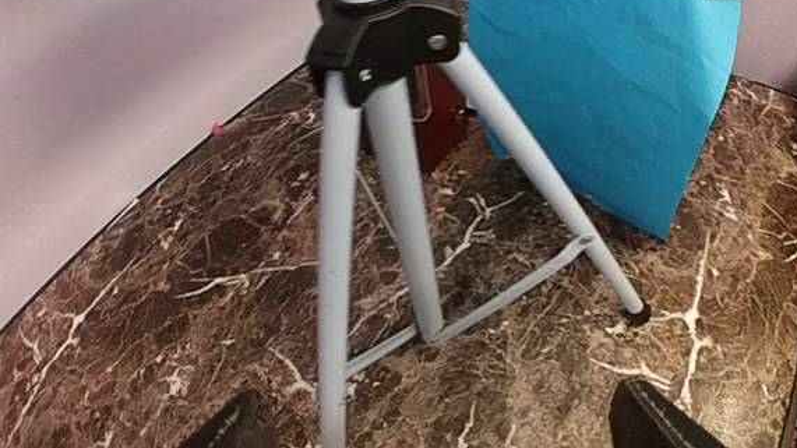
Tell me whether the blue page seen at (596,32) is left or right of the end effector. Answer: Right!
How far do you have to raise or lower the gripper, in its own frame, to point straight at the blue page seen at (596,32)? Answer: 4.7cm up
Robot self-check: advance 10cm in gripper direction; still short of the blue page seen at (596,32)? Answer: yep
